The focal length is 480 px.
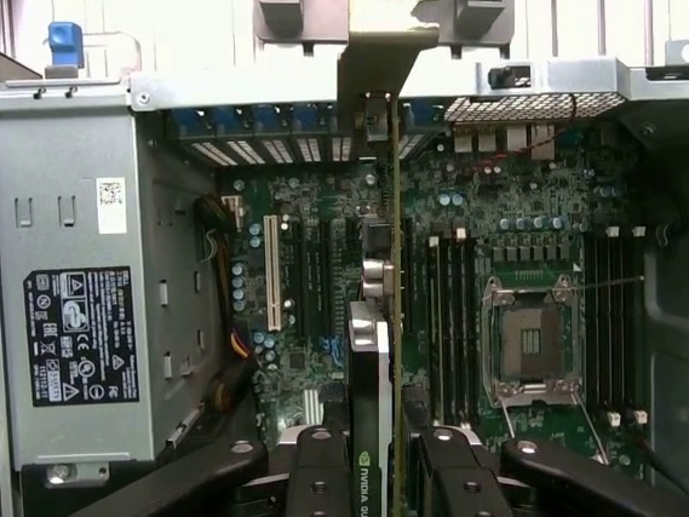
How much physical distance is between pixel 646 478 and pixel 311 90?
0.40 m

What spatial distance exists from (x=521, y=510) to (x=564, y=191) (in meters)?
0.32

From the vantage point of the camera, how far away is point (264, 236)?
0.36 m

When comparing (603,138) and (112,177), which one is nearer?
(112,177)

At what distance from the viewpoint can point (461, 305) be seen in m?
0.37

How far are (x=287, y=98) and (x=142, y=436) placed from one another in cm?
17.2

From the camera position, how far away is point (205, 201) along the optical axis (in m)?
0.30

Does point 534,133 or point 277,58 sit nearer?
point 534,133

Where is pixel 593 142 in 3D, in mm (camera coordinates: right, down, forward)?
(192, -90, 363)

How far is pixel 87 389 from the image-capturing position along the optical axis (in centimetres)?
22.3

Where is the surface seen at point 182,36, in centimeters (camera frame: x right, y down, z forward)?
(-13.1, -17.9, 38.0)

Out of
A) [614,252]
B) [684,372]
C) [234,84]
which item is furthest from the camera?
[614,252]

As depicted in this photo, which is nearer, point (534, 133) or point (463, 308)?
point (534, 133)

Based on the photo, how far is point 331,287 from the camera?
36.6cm

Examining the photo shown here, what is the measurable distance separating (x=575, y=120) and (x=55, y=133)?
32.2 cm

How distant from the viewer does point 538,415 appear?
37.5 cm

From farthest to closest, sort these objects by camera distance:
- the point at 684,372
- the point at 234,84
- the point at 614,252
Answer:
the point at 614,252, the point at 684,372, the point at 234,84

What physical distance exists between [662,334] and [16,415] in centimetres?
41.6

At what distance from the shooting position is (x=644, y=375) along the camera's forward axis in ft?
1.22

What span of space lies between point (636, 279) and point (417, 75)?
10.43 inches

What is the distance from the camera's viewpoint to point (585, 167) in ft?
1.21

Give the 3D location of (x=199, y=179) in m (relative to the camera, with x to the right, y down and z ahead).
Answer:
(-0.097, -0.053, 0.318)

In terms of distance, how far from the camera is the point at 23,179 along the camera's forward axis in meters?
0.22
